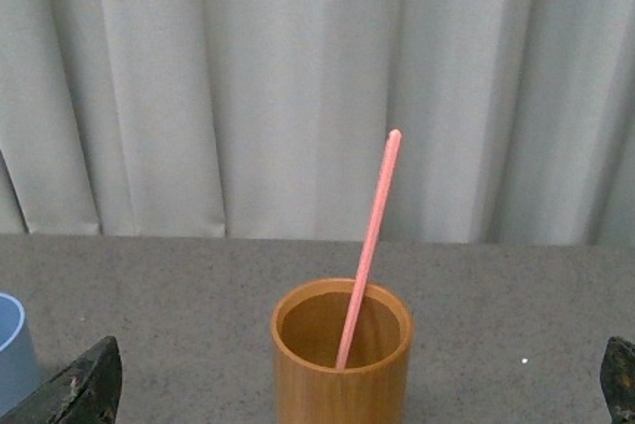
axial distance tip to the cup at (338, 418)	0.149 m
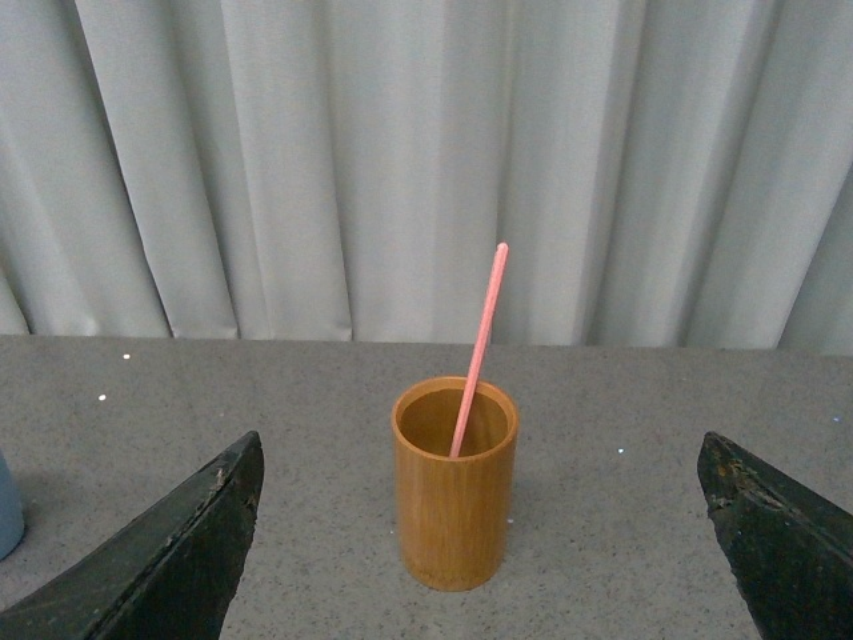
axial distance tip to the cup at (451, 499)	0.153 m
